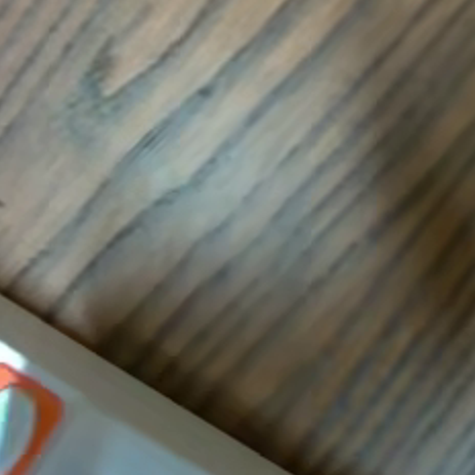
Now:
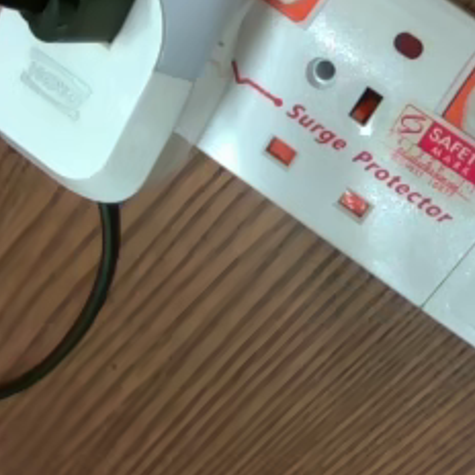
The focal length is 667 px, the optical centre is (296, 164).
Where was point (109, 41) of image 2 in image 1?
out of view
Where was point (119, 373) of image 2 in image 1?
out of view
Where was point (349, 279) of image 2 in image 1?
out of view
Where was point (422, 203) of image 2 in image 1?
out of view
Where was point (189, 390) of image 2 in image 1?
out of view
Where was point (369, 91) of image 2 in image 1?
out of view
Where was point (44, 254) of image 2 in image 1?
out of view
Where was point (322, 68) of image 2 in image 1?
out of view
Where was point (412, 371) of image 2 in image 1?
out of view
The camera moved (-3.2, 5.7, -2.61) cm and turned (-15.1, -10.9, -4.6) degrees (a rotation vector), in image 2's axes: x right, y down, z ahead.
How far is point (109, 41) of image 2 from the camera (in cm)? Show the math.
Match in image 1: out of view, so can't triangulate
Estimated depth ~ 13.3 cm
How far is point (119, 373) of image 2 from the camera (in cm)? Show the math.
Match in image 1: out of view, so can't triangulate
Estimated depth ~ 23.2 cm
